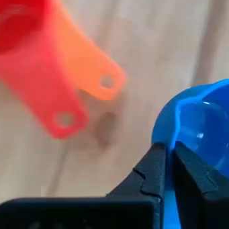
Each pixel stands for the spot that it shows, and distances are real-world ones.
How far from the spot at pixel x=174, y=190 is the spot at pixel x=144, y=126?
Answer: 11.1 centimetres
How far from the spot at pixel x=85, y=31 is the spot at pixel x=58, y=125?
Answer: 10.8 centimetres
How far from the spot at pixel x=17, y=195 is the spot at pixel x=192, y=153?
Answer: 16.3 centimetres
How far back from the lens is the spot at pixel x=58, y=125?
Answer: 15.4 centimetres
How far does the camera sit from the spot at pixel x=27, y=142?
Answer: 20.0 centimetres
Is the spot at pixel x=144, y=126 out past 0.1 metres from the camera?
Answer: yes
